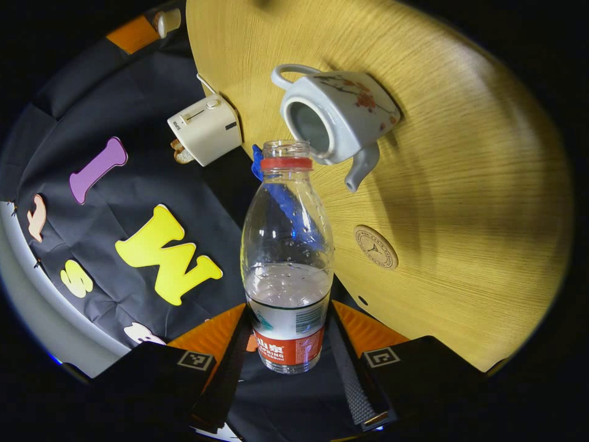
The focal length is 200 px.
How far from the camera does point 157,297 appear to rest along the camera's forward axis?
0.572 metres

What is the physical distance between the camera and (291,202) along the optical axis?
0.331ft

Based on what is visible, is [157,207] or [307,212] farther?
[157,207]

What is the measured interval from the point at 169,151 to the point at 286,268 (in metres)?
0.619

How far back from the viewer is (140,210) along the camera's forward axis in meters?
0.494

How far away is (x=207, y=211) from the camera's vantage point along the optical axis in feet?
1.830

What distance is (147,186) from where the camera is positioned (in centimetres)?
48.5

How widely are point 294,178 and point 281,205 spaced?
19mm

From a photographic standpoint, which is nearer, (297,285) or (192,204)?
(297,285)

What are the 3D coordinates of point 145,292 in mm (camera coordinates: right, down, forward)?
(-597, 324, 555)

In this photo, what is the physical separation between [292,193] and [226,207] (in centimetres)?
51.2

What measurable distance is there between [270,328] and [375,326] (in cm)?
6.7

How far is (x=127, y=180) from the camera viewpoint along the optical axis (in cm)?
45.3

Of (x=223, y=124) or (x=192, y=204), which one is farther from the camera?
(x=192, y=204)

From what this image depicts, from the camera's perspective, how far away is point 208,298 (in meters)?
0.619

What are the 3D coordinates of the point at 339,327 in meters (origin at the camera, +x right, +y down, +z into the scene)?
(0.028, 0.075, 0.102)

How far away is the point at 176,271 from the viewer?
1.862 ft
